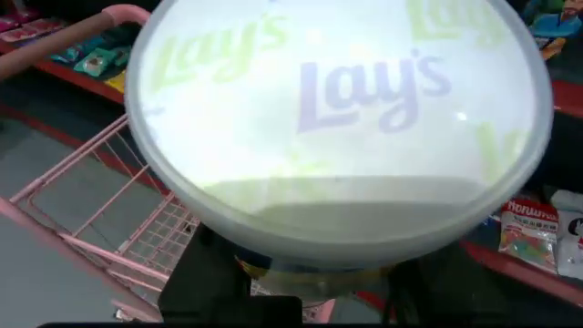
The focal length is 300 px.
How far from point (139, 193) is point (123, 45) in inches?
23.05

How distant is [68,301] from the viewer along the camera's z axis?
1.023m

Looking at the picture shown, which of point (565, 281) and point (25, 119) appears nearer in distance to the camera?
point (565, 281)

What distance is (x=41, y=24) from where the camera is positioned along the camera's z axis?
1.144 metres

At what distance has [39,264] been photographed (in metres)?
1.087

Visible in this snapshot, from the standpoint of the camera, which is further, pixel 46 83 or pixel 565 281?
pixel 46 83

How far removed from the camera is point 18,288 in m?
1.040

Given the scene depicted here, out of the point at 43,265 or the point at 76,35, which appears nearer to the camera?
the point at 76,35

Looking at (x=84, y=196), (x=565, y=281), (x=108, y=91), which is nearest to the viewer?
(x=565, y=281)

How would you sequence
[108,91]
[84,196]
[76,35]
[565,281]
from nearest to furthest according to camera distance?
[76,35] < [565,281] < [108,91] < [84,196]

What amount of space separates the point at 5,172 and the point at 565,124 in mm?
2038

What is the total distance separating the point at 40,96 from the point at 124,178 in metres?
0.669

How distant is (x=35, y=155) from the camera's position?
4.476 ft

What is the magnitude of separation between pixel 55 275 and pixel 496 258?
55.49 inches

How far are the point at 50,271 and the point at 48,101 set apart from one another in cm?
86.5

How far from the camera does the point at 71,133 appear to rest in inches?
53.24

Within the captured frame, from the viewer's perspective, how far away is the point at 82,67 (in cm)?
99.7

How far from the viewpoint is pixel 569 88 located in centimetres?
42.1

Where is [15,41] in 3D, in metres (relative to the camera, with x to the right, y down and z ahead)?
(-1.019, -0.466, 1.077)

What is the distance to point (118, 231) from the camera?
44.90 inches

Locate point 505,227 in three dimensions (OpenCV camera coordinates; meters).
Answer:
(0.520, 0.144, 0.728)

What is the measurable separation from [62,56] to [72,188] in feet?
1.894

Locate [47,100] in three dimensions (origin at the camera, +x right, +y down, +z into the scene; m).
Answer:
(-1.218, -0.338, 1.454)
